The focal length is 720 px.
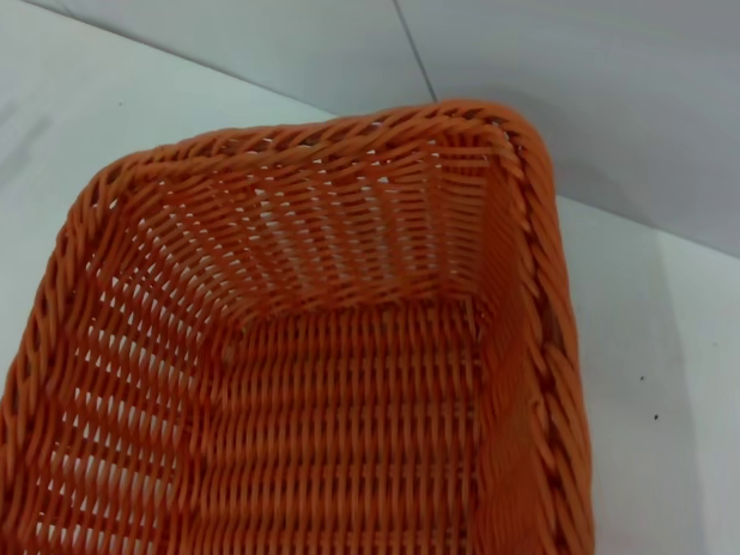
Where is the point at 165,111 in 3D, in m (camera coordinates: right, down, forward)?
(-0.132, -0.107, 0.473)

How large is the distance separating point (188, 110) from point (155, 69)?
5.8 centimetres

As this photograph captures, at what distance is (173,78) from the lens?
488mm

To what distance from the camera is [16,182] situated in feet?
1.63

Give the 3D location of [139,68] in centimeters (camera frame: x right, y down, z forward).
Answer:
(-15.9, -14.5, 50.8)

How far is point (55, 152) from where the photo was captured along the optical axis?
496 mm

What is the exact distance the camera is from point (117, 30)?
0.53 metres

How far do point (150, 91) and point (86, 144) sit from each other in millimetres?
55

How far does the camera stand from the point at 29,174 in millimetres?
495

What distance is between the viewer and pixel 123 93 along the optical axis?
1.642 ft

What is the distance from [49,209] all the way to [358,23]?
10.28 inches

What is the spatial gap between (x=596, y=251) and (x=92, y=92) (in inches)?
14.48

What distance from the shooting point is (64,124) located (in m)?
0.51

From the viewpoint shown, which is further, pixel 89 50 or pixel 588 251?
pixel 89 50

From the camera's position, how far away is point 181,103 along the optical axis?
1.548ft

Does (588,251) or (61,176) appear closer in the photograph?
(588,251)
